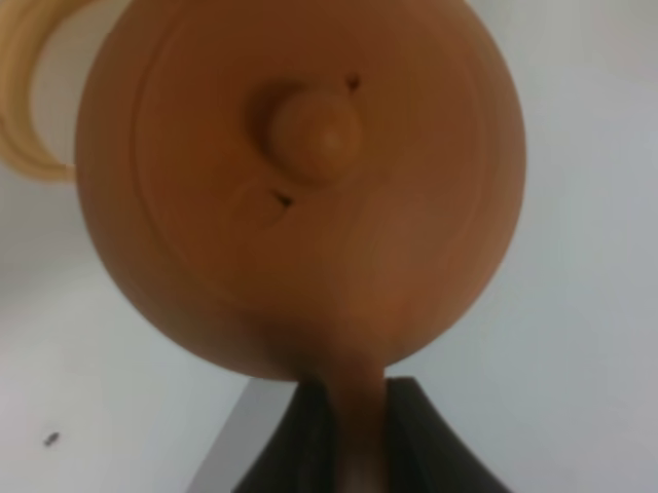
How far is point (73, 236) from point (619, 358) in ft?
1.244

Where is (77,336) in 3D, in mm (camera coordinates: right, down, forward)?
(-110, 38, 273)

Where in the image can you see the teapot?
(297, 185)

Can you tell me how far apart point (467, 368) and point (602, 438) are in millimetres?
111

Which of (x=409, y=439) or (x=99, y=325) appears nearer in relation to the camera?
(x=409, y=439)

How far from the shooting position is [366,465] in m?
0.104

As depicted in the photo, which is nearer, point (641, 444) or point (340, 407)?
point (340, 407)

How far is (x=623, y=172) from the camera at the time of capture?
0.427 metres

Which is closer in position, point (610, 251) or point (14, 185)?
point (14, 185)

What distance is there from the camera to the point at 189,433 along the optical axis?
0.414 metres

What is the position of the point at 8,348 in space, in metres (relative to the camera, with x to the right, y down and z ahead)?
(-0.120, 0.038, 0.236)

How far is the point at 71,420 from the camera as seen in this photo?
11.44 inches

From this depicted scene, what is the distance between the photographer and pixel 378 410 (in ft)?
0.356

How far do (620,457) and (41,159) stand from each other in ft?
1.468

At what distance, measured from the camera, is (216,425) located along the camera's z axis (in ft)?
1.467

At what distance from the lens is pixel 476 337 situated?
18.40 inches

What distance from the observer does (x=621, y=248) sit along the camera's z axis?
0.437m

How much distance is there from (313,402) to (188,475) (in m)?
0.381
